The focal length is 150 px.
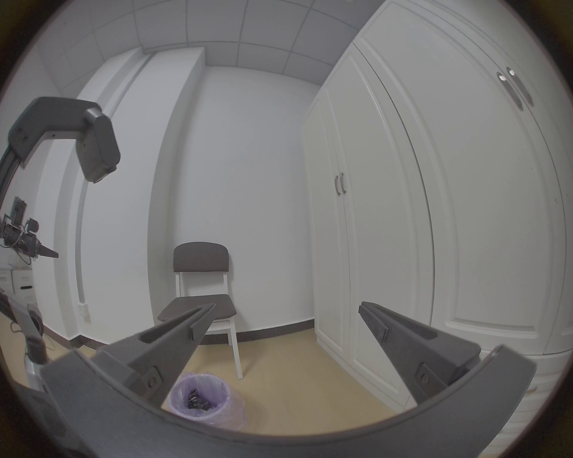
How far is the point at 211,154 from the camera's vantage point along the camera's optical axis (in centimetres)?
112.7

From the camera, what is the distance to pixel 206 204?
108.0 cm

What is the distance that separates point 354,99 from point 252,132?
98.3cm

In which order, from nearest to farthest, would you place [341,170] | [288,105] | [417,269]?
[417,269] → [341,170] → [288,105]

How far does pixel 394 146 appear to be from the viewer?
0.42 meters

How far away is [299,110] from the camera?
1.47 m

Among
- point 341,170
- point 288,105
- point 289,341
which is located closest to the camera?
point 341,170

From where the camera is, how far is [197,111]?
43.98 inches

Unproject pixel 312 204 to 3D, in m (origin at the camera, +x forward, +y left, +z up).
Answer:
(1.043, -0.184, 0.172)

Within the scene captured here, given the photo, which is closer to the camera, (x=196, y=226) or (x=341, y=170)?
(x=341, y=170)

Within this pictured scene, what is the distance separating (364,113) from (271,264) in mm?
1104

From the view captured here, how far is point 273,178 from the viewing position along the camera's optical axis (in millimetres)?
1270

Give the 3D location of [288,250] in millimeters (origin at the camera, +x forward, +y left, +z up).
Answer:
(1235, -21, -174)

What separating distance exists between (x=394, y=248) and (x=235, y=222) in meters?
1.01

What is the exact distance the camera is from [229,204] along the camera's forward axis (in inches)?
44.56

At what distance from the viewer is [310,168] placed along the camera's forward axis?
3.413 ft

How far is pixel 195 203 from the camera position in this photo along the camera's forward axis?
105.5cm

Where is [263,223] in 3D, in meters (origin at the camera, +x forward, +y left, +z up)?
(1.200, 0.168, 0.047)

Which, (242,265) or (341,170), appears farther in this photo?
(242,265)

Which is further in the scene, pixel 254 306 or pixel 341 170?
pixel 254 306

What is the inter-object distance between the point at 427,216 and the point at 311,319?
1.22 m

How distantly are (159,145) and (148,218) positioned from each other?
50.0 centimetres

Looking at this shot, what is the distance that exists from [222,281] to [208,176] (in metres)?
0.81
